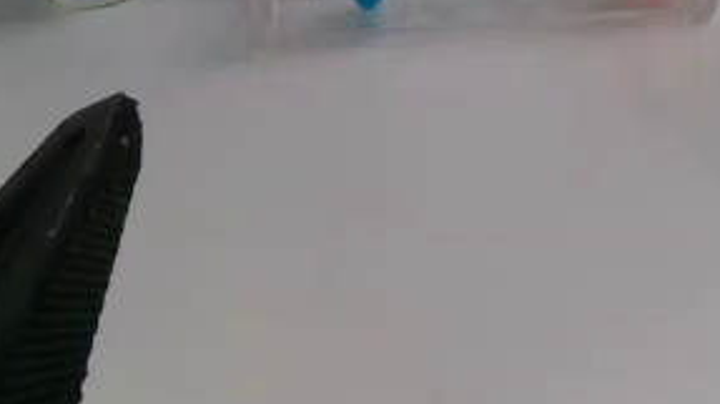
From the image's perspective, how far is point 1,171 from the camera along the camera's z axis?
1.169 ft

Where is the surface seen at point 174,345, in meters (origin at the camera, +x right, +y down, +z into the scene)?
(-0.063, 0.049, 0.281)

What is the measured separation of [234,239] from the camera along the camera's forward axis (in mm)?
316

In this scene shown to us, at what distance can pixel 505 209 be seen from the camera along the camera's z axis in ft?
1.04

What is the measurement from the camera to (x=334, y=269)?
11.85 inches

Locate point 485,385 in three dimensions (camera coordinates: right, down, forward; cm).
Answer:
(4.0, 5.8, 26.1)

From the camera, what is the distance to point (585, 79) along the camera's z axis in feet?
1.23

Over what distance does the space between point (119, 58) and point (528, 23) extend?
21.1 cm

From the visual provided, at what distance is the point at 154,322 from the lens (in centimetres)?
28.9

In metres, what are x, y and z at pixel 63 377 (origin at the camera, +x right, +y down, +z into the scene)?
(-0.032, 0.019, 0.090)

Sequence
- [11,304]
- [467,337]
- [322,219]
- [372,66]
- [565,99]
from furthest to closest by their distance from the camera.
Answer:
[372,66] > [565,99] > [322,219] > [467,337] > [11,304]

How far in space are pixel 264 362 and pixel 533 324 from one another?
91 mm

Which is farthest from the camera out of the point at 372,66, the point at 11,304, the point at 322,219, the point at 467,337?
the point at 372,66

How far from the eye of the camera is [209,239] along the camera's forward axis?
0.32 m

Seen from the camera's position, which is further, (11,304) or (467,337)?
(467,337)

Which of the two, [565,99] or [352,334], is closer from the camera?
[352,334]

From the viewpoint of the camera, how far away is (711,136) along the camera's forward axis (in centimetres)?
33.9

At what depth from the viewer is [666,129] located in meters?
0.34

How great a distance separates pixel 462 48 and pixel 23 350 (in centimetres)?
34.2

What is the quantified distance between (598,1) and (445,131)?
12.6 cm

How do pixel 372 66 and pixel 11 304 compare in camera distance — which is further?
pixel 372 66

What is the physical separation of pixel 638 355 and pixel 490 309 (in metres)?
0.05

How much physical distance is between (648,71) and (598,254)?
0.401 ft
